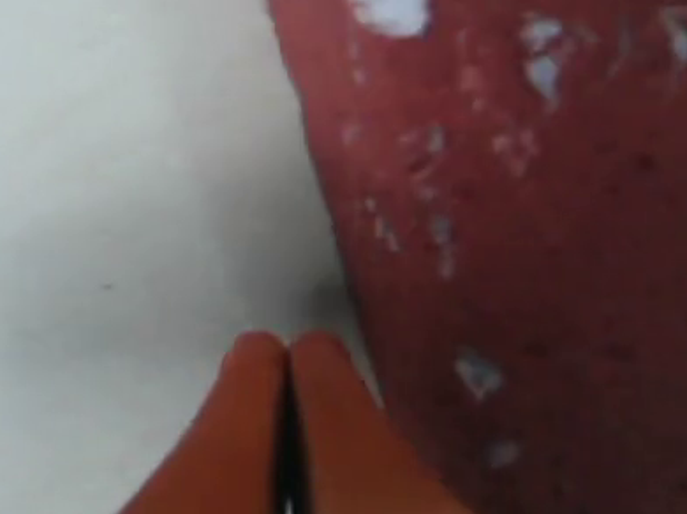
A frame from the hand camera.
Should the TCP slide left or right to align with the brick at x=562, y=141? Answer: right
